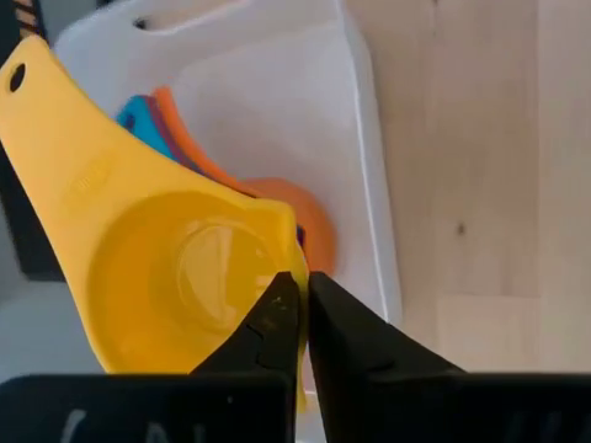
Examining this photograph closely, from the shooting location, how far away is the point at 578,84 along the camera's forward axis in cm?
17.2

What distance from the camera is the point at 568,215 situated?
0.184m

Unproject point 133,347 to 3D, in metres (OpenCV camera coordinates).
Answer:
(-0.050, 0.039, 0.119)

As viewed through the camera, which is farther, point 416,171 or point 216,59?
point 216,59

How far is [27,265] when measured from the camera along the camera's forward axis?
1.664 metres

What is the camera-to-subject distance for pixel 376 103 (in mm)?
200

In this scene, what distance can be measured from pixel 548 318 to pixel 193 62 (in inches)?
9.15

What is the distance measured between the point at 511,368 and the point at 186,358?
17.0 cm

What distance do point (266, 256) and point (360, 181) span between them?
0.358ft

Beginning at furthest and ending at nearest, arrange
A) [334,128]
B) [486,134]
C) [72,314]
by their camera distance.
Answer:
[72,314], [334,128], [486,134]

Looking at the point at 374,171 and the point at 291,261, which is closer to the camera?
the point at 291,261

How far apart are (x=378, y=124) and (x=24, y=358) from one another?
2.268 m

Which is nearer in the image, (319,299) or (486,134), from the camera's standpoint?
(319,299)

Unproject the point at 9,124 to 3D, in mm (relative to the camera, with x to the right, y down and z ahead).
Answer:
(-92, -31, 121)

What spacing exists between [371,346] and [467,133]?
0.508 feet

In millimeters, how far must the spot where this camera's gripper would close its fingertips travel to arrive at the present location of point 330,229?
118

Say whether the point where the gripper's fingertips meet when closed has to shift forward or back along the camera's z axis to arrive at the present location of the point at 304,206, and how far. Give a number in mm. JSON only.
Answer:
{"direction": "forward", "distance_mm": 113}

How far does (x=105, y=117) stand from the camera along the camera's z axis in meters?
0.112

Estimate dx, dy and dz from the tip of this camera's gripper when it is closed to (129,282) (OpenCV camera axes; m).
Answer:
(-0.054, -0.001, 0.010)

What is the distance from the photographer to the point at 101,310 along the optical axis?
0.377ft

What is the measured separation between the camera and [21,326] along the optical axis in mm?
1803

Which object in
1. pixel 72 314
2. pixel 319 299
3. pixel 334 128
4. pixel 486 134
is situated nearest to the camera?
pixel 319 299

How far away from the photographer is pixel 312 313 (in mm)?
90

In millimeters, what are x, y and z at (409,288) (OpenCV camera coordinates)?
(61, 36, 218)

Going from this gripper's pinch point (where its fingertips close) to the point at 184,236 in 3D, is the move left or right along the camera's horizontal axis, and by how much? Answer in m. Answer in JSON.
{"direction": "left", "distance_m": 0.038}

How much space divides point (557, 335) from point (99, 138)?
0.705ft

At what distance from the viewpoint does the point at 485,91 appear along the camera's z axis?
0.605 ft
